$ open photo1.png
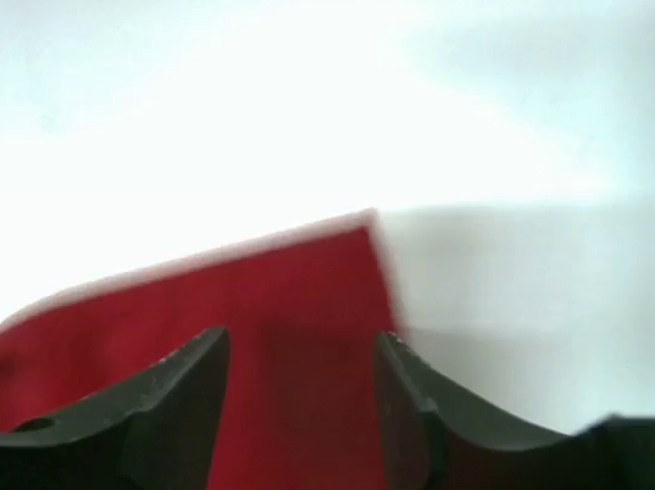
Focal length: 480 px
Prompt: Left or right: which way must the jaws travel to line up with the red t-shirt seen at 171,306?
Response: left

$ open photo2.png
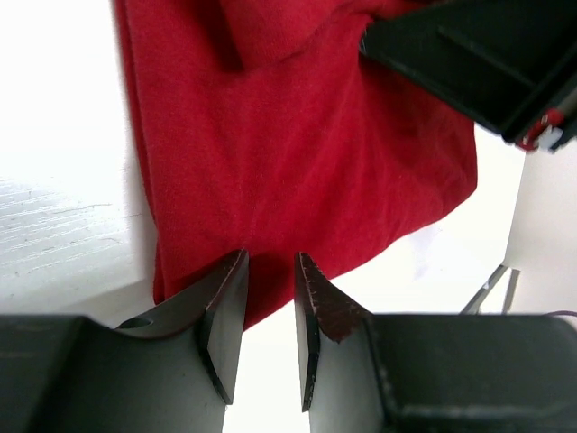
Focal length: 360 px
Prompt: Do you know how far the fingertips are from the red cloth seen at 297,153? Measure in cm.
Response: 5.0

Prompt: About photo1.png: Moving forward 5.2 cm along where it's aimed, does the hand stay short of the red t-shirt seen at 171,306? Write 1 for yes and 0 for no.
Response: 0

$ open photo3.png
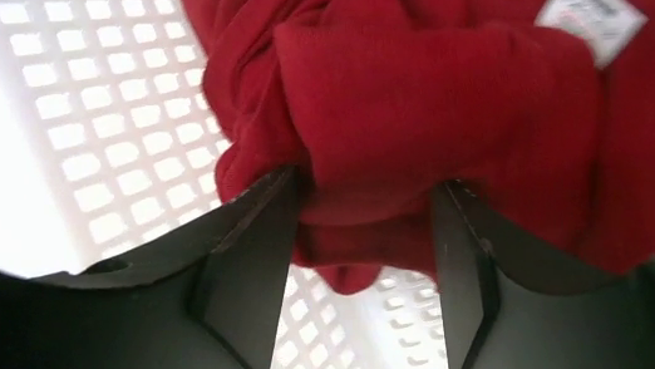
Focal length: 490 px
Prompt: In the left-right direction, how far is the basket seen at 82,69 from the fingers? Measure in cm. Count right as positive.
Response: -10.6

